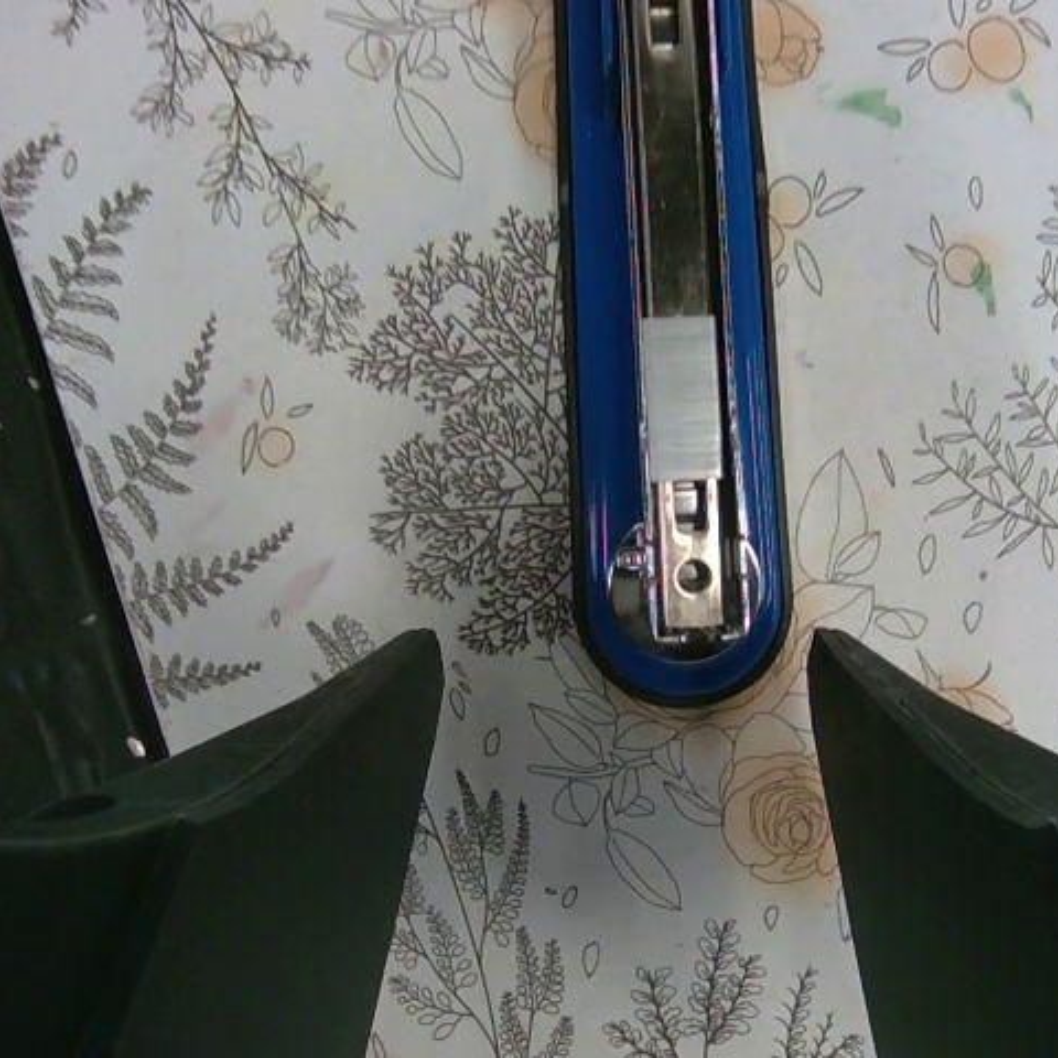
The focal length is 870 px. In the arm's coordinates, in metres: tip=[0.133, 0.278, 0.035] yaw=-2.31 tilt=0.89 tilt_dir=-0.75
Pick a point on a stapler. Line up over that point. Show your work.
Stapler: at (682, 578)
Where the gripper would land: (623, 645)
Offset right in the image ≈ 0.010 m
Offset up in the image ≈ 0.012 m
Image right, in the arm's axes = (cos(yaw), sin(yaw)) = (cos(-2.31), sin(-2.31)) = (-0.674, -0.739)
Image up, in the arm's axes = (-sin(yaw), cos(yaw)) = (0.739, -0.674)
Move = offset right * image right + offset up * image up = 0.010 * (-0.674, -0.739) + 0.012 * (0.739, -0.674) = (0.002, -0.015) m
Target = tip + move = (0.133, 0.278) + (0.002, -0.015) = (0.135, 0.263) m
Length of the move = sqrt(0.002^2 + (-0.015)^2) = 0.015 m
Already lined up (within 0.02 m)? 0.015 < 0.02, so yes
